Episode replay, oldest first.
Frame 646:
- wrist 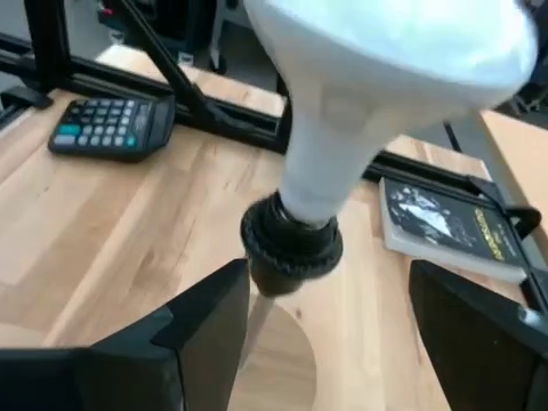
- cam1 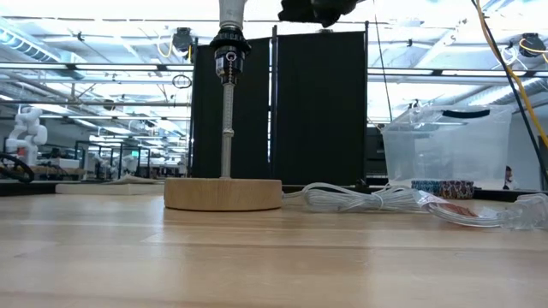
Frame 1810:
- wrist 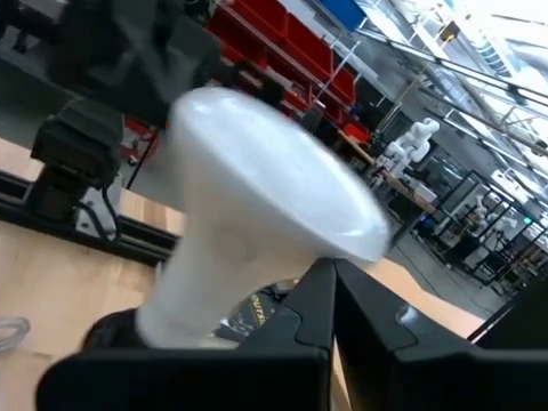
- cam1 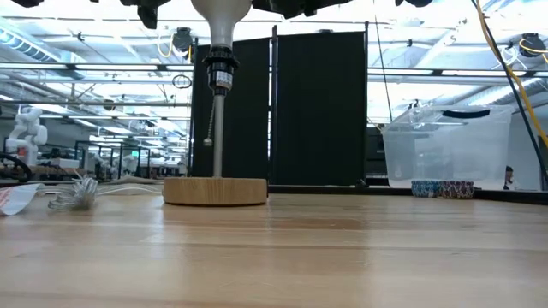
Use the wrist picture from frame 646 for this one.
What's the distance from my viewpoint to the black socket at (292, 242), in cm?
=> 17.0 centimetres, roughly.
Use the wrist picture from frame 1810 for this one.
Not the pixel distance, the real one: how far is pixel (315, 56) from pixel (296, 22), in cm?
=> About 32.3 centimetres, straight-line.
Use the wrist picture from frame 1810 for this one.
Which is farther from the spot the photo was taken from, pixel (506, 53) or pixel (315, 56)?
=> Pixel (506, 53), by depth.
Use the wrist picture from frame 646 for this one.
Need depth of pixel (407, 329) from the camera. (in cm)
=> The depth is 40.6 centimetres.
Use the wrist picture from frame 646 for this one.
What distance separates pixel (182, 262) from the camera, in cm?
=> Pixel (182, 262) sits about 39.8 centimetres away.
